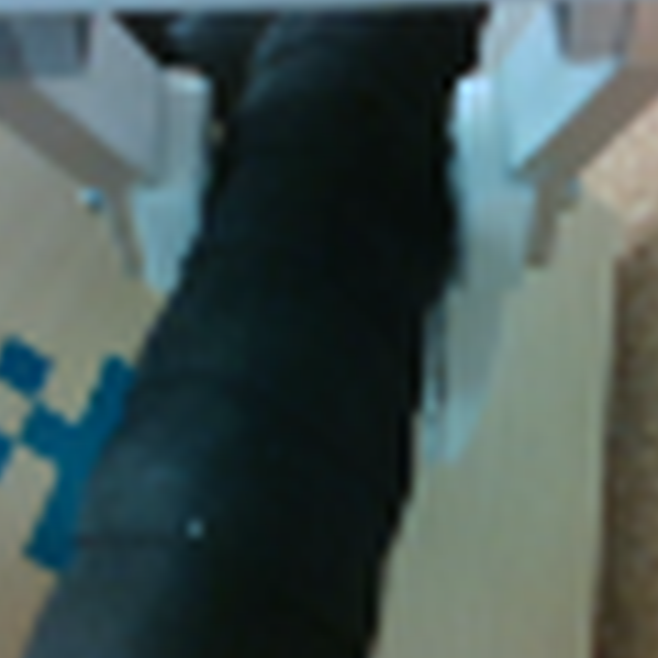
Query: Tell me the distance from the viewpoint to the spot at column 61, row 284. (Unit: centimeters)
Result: That's 15.2 cm.
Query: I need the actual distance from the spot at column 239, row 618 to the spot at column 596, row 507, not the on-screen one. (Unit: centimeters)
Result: About 14.8 cm, straight-line.
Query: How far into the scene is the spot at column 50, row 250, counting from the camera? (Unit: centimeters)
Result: Estimated at 15.3 cm.
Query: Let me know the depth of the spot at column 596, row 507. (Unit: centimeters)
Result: Looks like 25.1 cm.
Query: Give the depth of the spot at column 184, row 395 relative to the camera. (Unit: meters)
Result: 0.134 m from the camera.
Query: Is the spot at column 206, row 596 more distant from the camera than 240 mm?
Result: no
